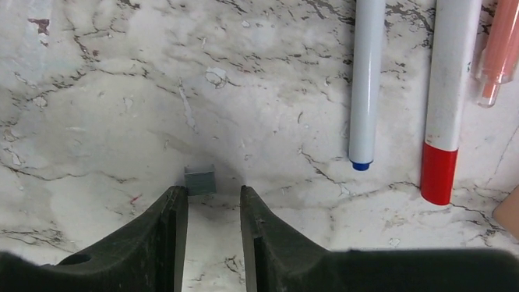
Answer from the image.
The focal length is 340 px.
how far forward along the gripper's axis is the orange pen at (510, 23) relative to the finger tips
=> ~25 millimetres.
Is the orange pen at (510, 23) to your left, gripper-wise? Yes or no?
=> No.
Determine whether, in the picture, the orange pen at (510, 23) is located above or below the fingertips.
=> Above.
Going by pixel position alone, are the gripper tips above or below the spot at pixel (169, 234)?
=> Above.
